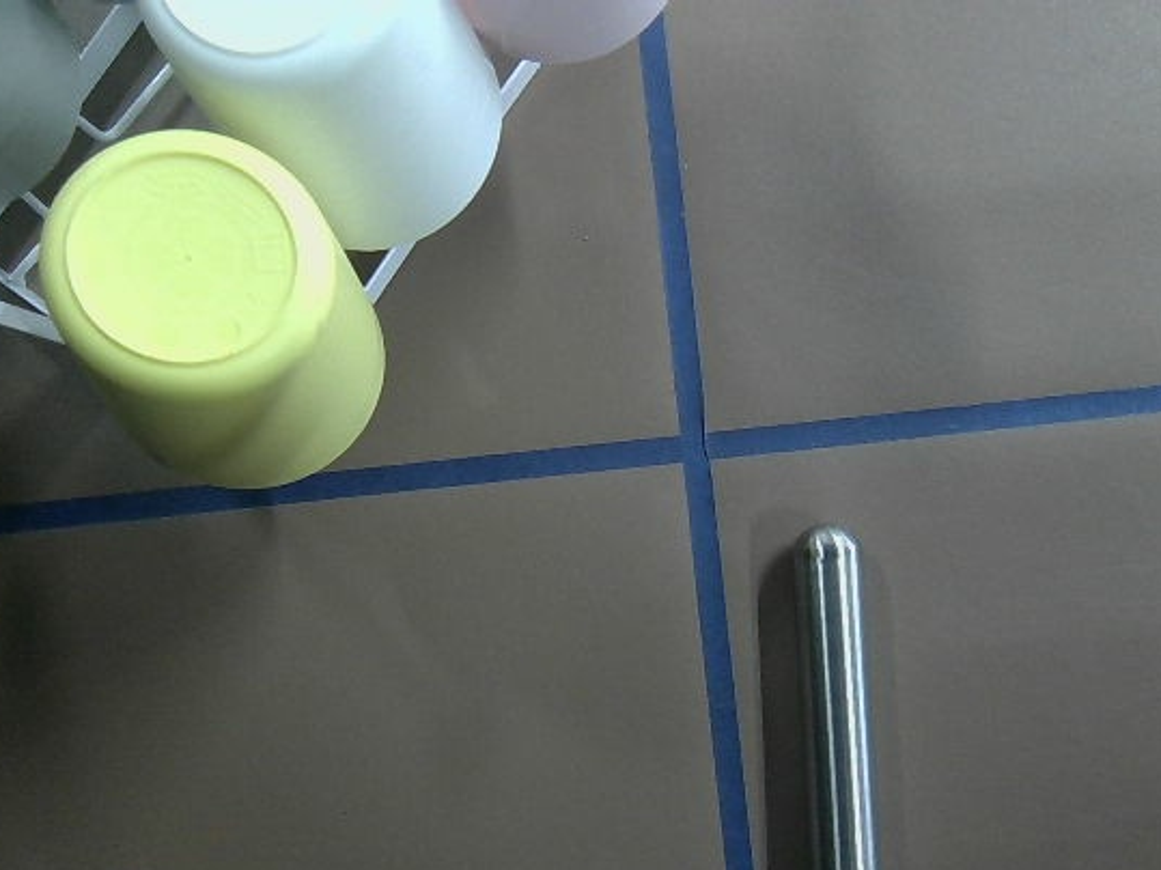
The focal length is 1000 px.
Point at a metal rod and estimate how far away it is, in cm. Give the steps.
Location: (830, 565)
Endpoints: (816, 782), (872, 779)
Span in the image = sqrt((872 - 816)^2 + (782 - 779)^2) = 56 px
True span ≈ 1.9 cm
Distance = focal length * true span / span in the image = 1000 * 1.9 / 56 = 33.9 cm
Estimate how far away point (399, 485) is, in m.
0.360
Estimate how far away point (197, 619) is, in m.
0.358
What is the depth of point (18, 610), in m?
0.358
